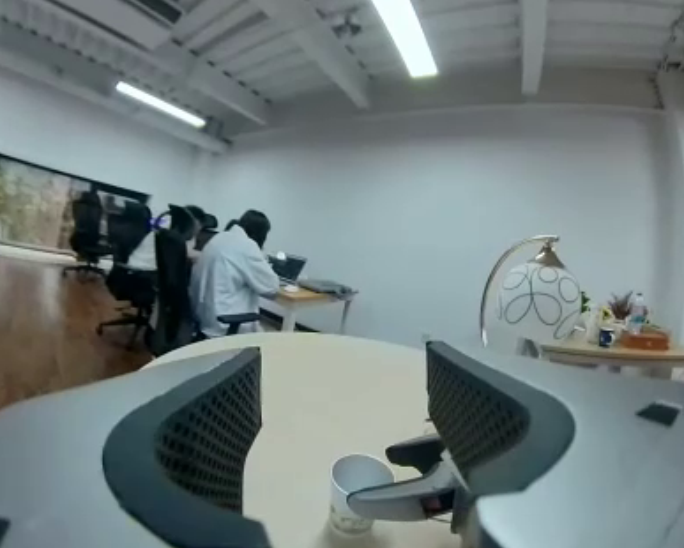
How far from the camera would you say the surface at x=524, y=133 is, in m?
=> The distance from the camera to the surface at x=524, y=133 is 1.925 m.
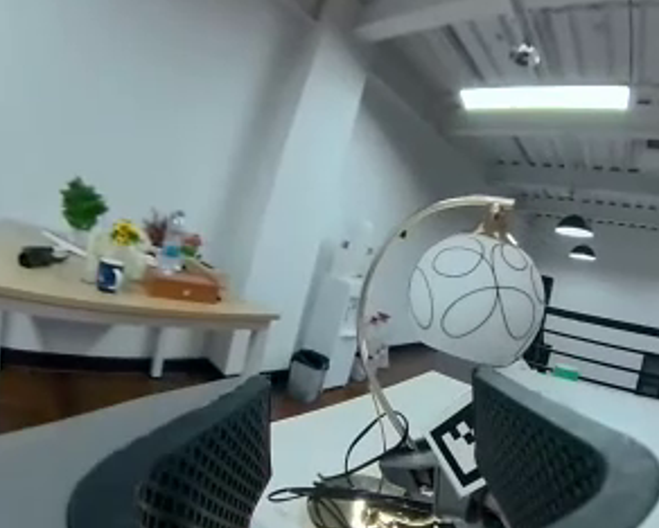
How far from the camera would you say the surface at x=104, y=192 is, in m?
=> The distance from the camera to the surface at x=104, y=192 is 1.715 m.
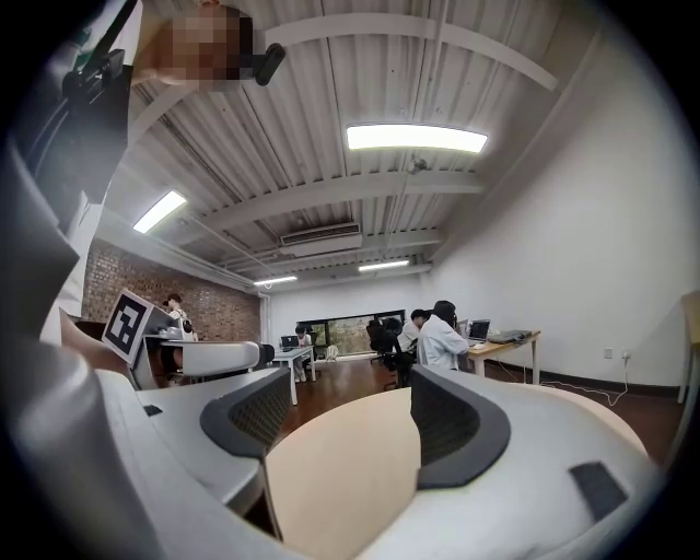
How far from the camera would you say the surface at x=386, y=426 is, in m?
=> The distance from the camera to the surface at x=386, y=426 is 0.487 m.
